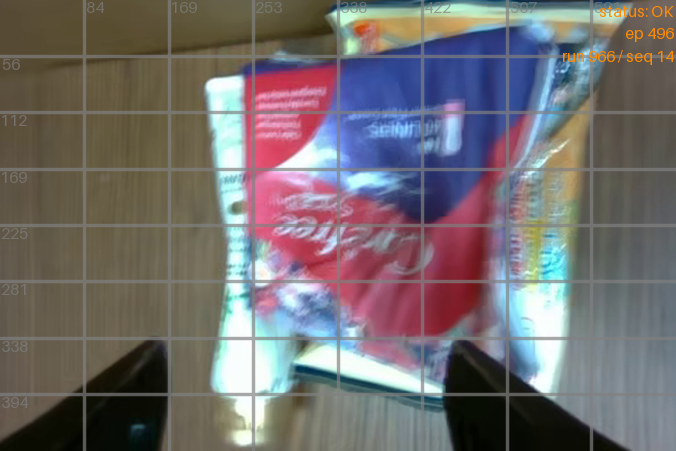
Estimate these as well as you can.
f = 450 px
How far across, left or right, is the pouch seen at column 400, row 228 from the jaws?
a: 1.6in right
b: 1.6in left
a
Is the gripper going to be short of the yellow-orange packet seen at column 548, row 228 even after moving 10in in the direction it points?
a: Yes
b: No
b
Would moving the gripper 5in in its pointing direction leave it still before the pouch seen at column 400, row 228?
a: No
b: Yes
a
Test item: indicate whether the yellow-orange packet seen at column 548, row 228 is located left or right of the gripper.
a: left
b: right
b
